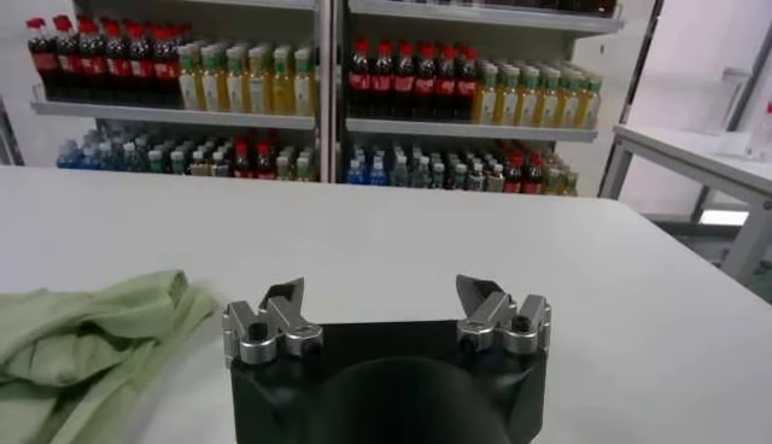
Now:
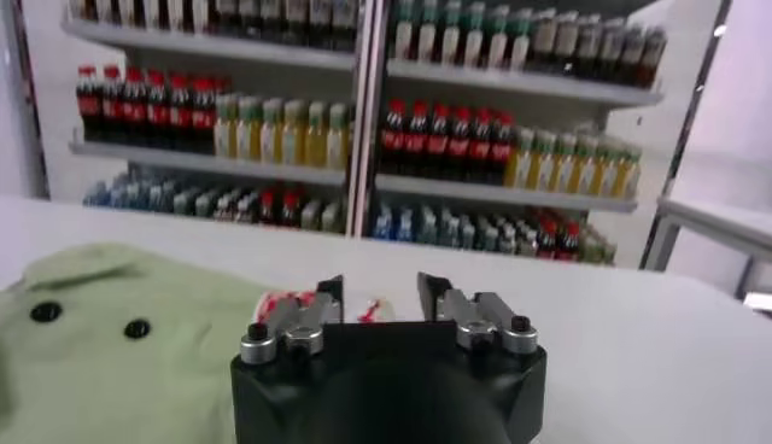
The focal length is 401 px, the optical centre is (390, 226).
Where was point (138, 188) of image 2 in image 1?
[110, 145]
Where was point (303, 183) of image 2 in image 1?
[275, 130]
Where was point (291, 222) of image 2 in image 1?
[267, 169]
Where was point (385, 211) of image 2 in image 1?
[357, 153]
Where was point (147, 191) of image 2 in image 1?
[120, 147]
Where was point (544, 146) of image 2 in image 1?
[508, 80]
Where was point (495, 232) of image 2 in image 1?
[464, 167]
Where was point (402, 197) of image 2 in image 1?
[373, 138]
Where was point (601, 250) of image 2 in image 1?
[564, 178]
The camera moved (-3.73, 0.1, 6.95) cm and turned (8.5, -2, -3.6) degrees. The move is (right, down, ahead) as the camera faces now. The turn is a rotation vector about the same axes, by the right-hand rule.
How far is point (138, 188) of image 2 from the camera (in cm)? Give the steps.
Match in image 1: (110, 145)
Lens distortion: small
Without the rotation = (110, 145) rotated by (-8.5, 2, 3.6) degrees = (139, 191)
Shift in y = 191 - 188 = 3 px, too small to triangulate
Depth by eye ≈ 133.4 cm
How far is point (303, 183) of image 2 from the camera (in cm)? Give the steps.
Match in image 1: (275, 130)
Lens distortion: small
Without the rotation = (275, 130) rotated by (-8.5, 2, 3.6) degrees = (297, 185)
Shift in x = 297 - 303 = -6 px, too small to triangulate
Depth by eye ≈ 151.9 cm
